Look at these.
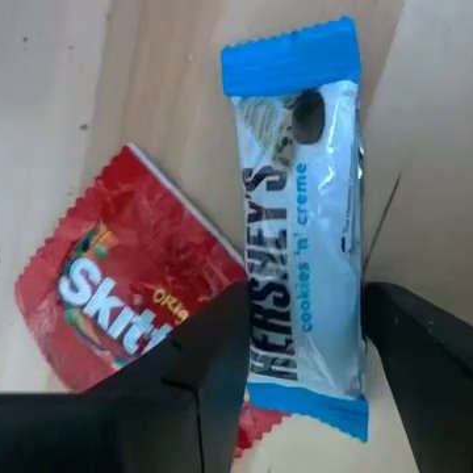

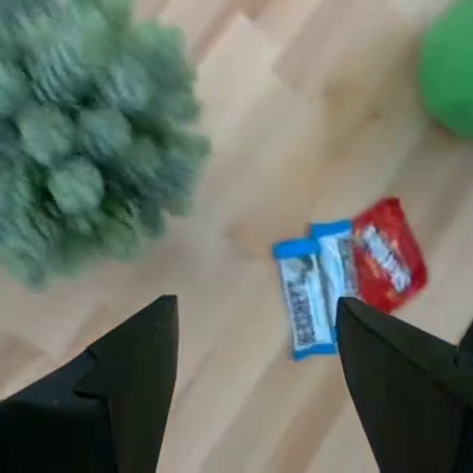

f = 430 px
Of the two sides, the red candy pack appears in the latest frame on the right.
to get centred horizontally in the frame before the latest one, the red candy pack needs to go right.
